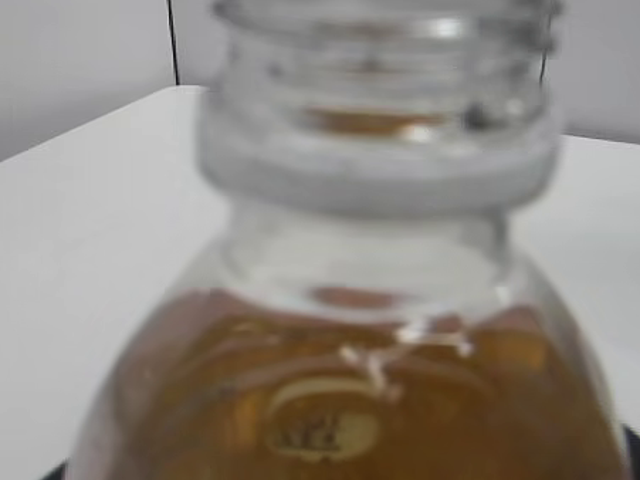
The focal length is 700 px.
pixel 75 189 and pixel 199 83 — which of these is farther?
pixel 199 83

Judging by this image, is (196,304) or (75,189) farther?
(75,189)

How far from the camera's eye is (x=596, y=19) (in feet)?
1.96

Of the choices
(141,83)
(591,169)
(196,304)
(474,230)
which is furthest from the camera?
(141,83)

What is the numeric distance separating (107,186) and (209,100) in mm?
176

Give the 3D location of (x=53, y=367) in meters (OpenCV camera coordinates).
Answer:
(-0.125, 0.060, 0.335)

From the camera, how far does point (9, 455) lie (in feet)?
0.94

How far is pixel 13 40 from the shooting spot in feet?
1.94

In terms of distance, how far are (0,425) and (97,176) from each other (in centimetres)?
26.1

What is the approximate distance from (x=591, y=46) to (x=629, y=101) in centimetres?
6.0

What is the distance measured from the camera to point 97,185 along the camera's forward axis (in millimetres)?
515

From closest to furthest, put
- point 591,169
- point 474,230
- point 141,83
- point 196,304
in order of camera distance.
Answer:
point 196,304 < point 474,230 < point 591,169 < point 141,83

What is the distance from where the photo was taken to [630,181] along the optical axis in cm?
53.3

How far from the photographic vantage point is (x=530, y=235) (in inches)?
17.93

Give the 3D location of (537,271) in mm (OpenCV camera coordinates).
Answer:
(129, 19, 412)

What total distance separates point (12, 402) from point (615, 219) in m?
0.39

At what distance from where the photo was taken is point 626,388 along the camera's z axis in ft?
1.06

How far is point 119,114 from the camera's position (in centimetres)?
65.4

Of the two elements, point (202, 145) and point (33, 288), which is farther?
point (202, 145)

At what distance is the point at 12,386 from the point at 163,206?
0.19 meters

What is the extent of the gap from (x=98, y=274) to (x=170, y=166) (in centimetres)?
16.0

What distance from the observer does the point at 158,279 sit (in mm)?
405

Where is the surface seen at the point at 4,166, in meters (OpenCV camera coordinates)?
(-0.237, -0.055, 0.539)
